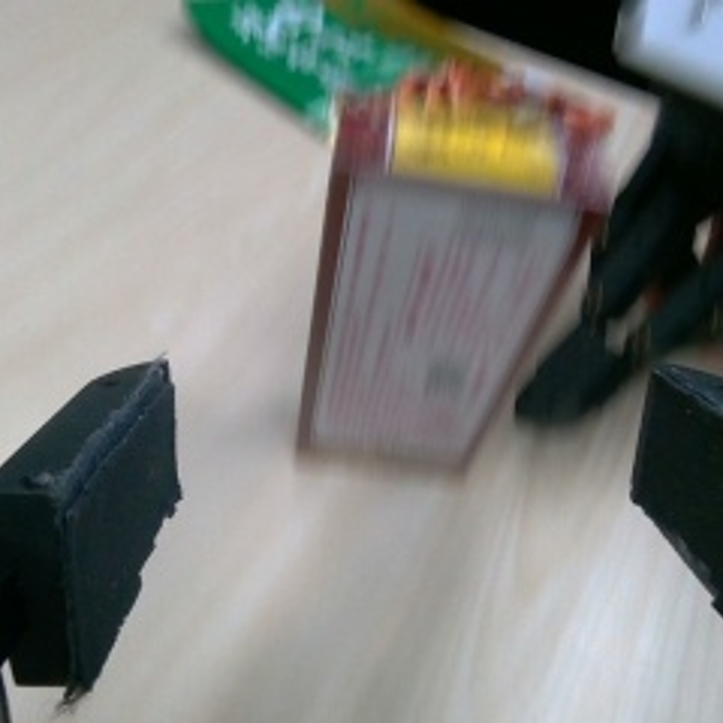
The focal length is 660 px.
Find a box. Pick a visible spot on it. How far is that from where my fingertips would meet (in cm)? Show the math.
Where the fingertips would meet: pixel (405, 405), depth: about 11.4 cm
Box: pixel (468, 188), depth: about 14.3 cm
Forward = object depth - fingertip depth = 14.3 - 11.4 = 2.9 cm
Right of the fingertips: about 1.6 cm
Down from the fingertips: about -4.6 cm
Straight-line distance = sqrt(forward^2 + right^2 + down^2) = sqrt(2.9^2 + 1.6^2 + (-4.6)^2) = 5.7 cm
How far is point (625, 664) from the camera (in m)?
0.194
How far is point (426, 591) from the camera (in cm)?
20.0
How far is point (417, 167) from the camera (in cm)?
14.0
